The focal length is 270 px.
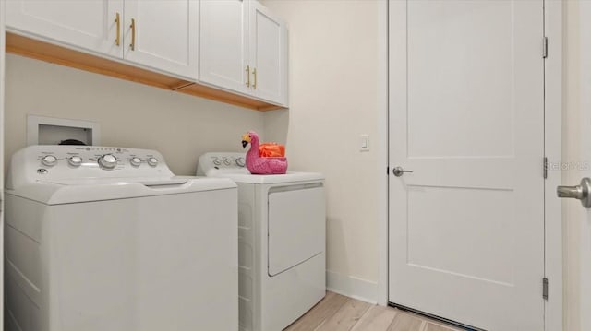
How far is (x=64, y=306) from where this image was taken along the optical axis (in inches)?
30.7

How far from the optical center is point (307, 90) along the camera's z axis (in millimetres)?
2176

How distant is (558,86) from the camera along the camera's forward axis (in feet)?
4.30

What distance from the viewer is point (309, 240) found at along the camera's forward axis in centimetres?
174

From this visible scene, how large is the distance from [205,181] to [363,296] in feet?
4.62

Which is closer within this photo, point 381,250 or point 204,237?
point 204,237

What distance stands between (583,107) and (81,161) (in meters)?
1.68

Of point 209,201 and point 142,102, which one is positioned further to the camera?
point 142,102

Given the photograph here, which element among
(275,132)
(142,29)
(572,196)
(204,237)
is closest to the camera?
(572,196)

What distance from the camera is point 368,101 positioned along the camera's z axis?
6.22 ft

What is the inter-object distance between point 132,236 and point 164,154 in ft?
2.92

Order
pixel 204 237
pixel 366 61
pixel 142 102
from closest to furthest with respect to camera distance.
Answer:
pixel 204 237 → pixel 142 102 → pixel 366 61

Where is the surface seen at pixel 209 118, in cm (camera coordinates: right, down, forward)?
(-62, -34, 197)

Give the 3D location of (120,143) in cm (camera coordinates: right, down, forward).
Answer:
(-96, -12, 150)

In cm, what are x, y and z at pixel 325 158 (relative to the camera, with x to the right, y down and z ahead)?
(23, -6, 210)

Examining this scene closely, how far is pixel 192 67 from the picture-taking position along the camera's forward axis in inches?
60.8

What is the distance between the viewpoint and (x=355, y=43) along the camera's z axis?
1.94 metres

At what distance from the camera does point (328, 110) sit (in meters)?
2.07

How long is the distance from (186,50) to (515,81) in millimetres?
1760

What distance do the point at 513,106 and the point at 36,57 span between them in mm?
2311

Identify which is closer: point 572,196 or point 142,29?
point 572,196

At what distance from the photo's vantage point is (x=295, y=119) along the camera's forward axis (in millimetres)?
2246

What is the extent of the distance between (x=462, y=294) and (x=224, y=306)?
1.32 m
